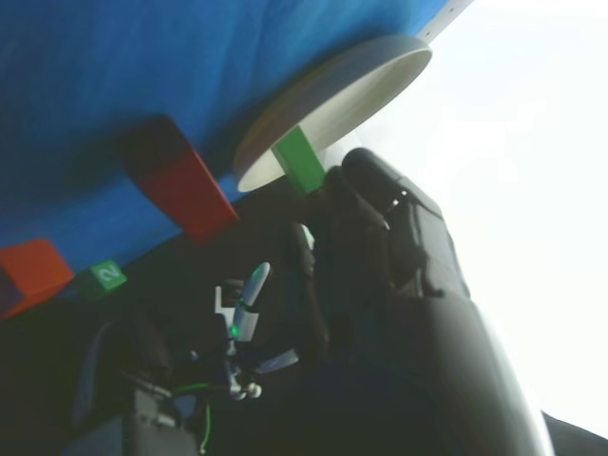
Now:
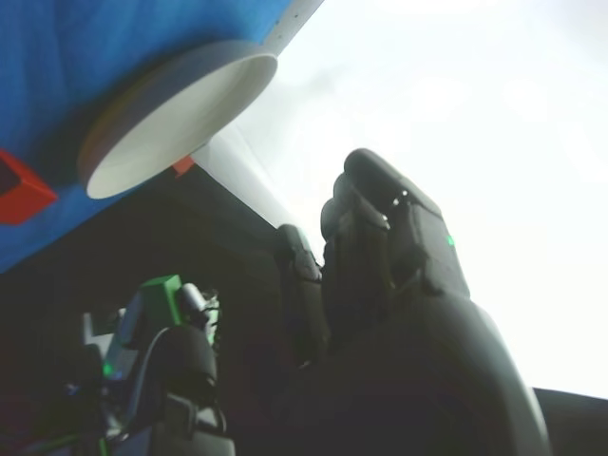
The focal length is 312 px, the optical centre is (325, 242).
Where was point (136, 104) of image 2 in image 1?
[303, 101]
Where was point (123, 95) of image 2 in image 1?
[290, 92]
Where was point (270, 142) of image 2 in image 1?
[388, 146]
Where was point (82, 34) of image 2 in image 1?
[282, 26]
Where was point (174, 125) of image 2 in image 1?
[311, 125]
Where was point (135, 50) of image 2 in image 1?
[314, 45]
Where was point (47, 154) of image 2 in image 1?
[214, 146]
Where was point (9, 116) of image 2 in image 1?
[200, 107]
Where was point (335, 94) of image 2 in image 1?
[474, 96]
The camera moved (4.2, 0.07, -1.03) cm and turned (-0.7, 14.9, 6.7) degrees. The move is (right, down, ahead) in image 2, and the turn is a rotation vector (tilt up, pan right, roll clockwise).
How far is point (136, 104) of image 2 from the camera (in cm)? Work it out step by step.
Match in image 1: (303, 101)
Lens distortion: small
Without the rotation = (303, 101) rotated by (0.7, -14.9, -6.7) degrees = (200, 96)
Shift in x = 200 - 136 = 64 px
Pixels from centre = 200 - 325 = -125 px
Depth = (focal length * move right - pixels from centre * move ahead) / shift = (312 * 4.2 - (-125) * (-1.03)) / 64 = (1310.4 - 128.75) / 64 = 1181.65 / 64 = 18.5 cm
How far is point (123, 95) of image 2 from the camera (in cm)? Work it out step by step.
Match in image 1: (290, 92)
Lens distortion: small
Without the rotation = (290, 92) rotated by (0.7, -14.9, -6.7) degrees = (183, 86)
Shift in x = 183 - 123 = 60 px
Pixels from centre = 183 - 325 = -142 px
Depth = (focal length * move right - pixels from centre * move ahead) / shift = (312 * 4.2 - (-142) * (-1.03)) / 60 = (1310.4 - 146.26) / 60 = 1164.14 / 60 = 19.4 cm
